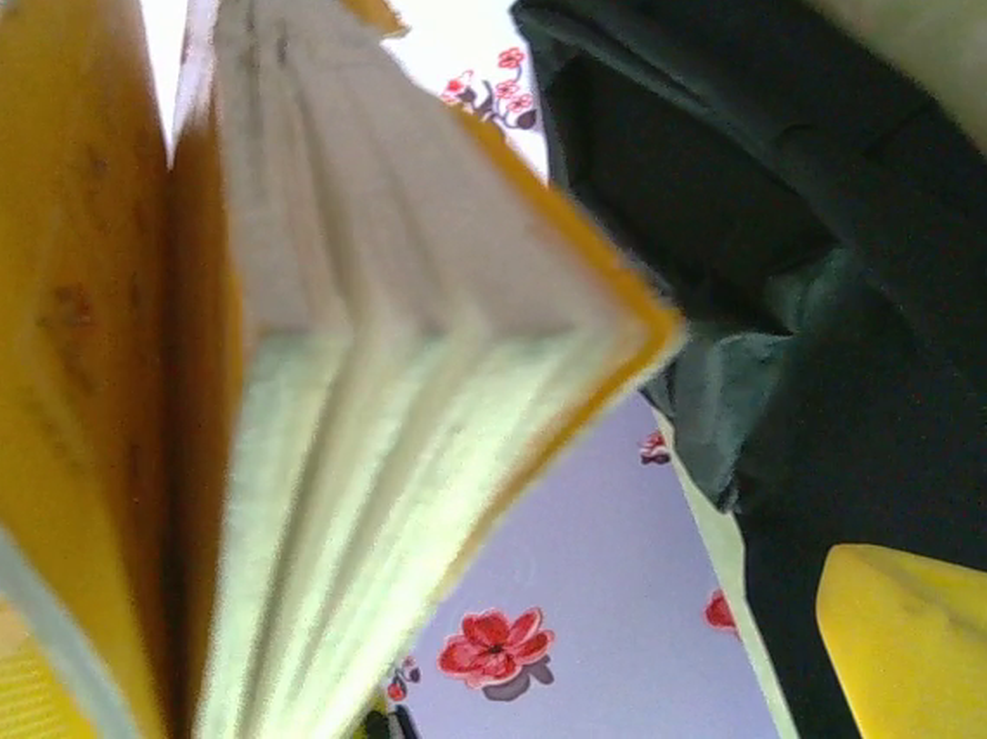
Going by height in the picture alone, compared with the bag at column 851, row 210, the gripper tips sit lower.
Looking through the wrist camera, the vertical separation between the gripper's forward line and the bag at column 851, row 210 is 2 centimeters up.
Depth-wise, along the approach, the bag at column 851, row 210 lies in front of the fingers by 12 centimeters.
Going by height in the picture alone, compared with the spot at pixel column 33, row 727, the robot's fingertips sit higher.
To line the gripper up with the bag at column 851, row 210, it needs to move 11 centimeters right.
